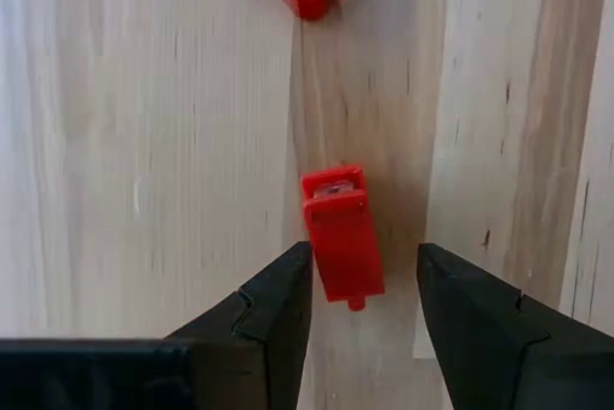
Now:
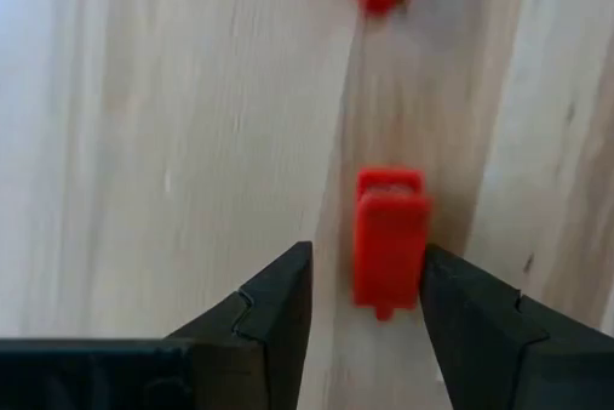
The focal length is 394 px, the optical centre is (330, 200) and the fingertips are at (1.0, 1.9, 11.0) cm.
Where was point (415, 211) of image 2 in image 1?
[363, 205]
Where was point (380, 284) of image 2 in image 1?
[346, 276]
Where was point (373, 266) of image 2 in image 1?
[335, 260]
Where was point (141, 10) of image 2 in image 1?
[87, 42]
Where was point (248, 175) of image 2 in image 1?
[211, 184]
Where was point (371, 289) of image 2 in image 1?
[338, 282]
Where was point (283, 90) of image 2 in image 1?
[233, 101]
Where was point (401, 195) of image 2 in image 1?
[348, 192]
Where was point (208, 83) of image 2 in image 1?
[162, 104]
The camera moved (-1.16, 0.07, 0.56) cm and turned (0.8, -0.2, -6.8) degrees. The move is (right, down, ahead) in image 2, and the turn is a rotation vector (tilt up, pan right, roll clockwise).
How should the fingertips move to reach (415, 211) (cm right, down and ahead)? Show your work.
In image 1: (363, 205)
Lens distortion: small
Corrected for the turn = (363, 205) rotated by (-0.8, 0.2, 6.8) degrees = (363, 214)
Shift in x = 363 - 415 = -52 px
Pixels from centre = 363 - 330 = 33 px
Depth = (focal length * move right - pixels from centre * move ahead) / shift = (394 * (-1.16) - 33 * 0.56) / (-52) = (-457.04 - 18.48) / (-52) = -475.52 / (-52) = 9.1 cm
Right of the camera = (x - centre x) * depth / focal length = (415 - 330) * 9.1 / 394 = 2.0 cm
Down from the camera = (y - centre y) * depth / focal length = (211 - 200) * 9.1 / 394 = 0.3 cm
From the fingertips = (right, down, depth) - fingertips = (2.0, 0.3, 9.1) - (1.0, 1.9, 11.0) = (1.0, -1.6, -1.9) cm
If I closed now, would that point be between the fingertips? no
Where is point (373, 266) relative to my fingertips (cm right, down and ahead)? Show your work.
In image 1: (335, 260)
Lens distortion: small
Corrected for the turn = (335, 260) rotated by (-0.8, 0.2, 6.8) degrees = (329, 266)
Shift in x = 329 - 373 = -44 px
Pixels from centre = 329 - 330 = -1 px
Depth = (focal length * move right - pixels from centre * move ahead) / shift = (394 * (-1.16) - (-1) * 0.56) / (-44) = (-457.04 - (-0.56)) / (-44) = -456.48 / (-44) = 10.4 cm
Right of the camera = (x - centre x) * depth / focal length = (373 - 330) * 10.4 / 394 = 1.1 cm
Down from the camera = (y - centre y) * depth / focal length = (266 - 200) * 10.4 / 394 = 1.7 cm
From the fingertips = (right, down, depth) - fingertips = (1.1, 1.7, 10.4) - (1.0, 1.9, 11.0) = (0.1, -0.2, -0.6) cm
If I closed now, would that point be between the fingertips? yes
